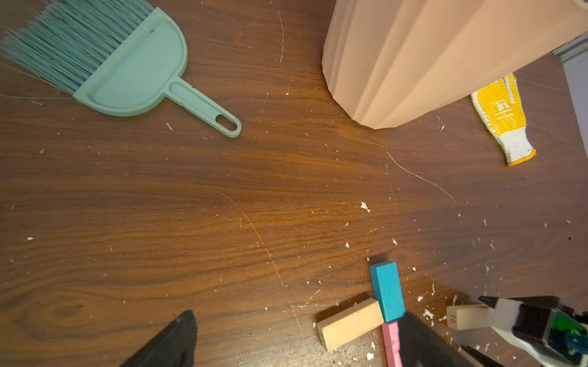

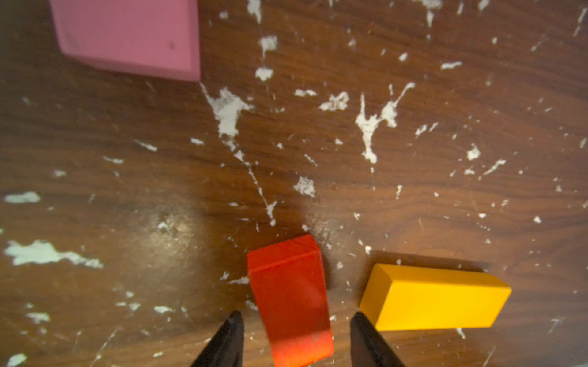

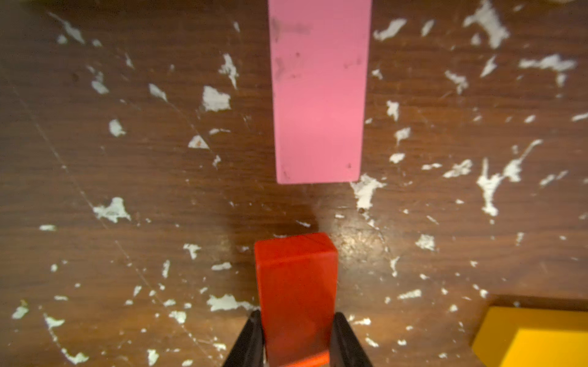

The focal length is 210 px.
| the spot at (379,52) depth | 7.3 centimeters |
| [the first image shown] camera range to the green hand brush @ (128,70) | 20.2 centimeters |
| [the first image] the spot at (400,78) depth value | 19.3 centimeters |
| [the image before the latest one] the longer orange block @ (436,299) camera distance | 11.1 centimeters |
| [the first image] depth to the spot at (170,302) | 18.9 centimeters |
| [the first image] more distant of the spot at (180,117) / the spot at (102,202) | The spot at (180,117) |
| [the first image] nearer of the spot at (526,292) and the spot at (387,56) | The spot at (387,56) |
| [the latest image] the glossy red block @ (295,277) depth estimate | 7.5 centimeters |
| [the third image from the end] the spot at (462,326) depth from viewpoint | 27.2 centimeters |
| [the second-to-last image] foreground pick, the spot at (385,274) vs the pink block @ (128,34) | The pink block @ (128,34) |
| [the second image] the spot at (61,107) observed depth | 6.2 centimeters |
